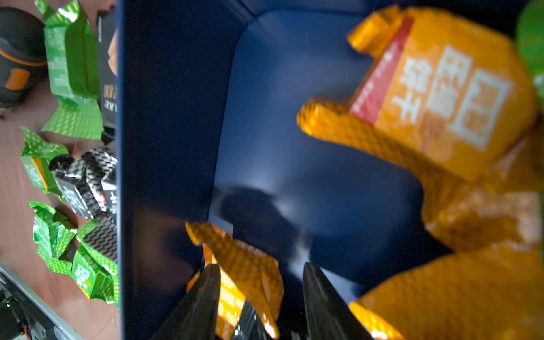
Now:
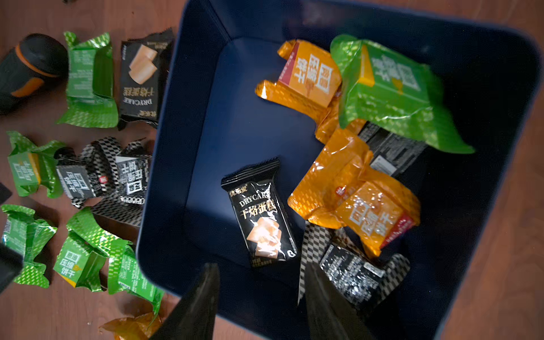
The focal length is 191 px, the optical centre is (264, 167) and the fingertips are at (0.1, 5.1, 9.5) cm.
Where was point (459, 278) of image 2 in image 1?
out of view
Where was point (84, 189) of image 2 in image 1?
[81, 208]
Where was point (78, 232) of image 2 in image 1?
[86, 247]
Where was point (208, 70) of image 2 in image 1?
[215, 69]
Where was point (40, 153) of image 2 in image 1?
[43, 158]
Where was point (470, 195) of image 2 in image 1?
out of view
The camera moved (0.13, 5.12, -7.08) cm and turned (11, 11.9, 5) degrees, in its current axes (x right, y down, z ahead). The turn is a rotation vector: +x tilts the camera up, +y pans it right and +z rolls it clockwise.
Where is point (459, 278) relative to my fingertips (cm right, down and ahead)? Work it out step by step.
Match in image 1: out of view, so can't triangulate
Depth: about 9.7 cm
Right of the camera: about 10.0 cm
Down from the camera: about 5.3 cm
Offset = (right, down, depth) - fingertips = (10.0, 5.3, 9.7) - (0.1, 5.1, 9.5) = (9.9, 0.2, 0.2) cm
Between the fingers? no
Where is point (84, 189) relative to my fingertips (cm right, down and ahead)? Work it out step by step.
Match in image 1: (81, 208)
Lens distortion: small
With the camera's turn undone = (81, 208) rotated by (-11, -11.9, -5) degrees = (-31, 293)
Shift in x = -31 - 84 = -115 px
Pixels from centre = -31 - 264 = -295 px
Depth = (focal length * move right - pixels from centre * move ahead) / shift = (191 * 0.13 - (-295) * (-7.08)) / (-115) = (24.83 - 2088.6) / (-115) = -2063.77 / (-115) = 17.9 cm
Right of the camera: about -17.0 cm
Down from the camera: about 1.9 cm
Offset = (right, down, depth) - fingertips = (-17.0, 1.9, 17.9) - (0.1, 5.1, 9.5) = (-17.1, -3.2, 8.4) cm
Between the fingers? no
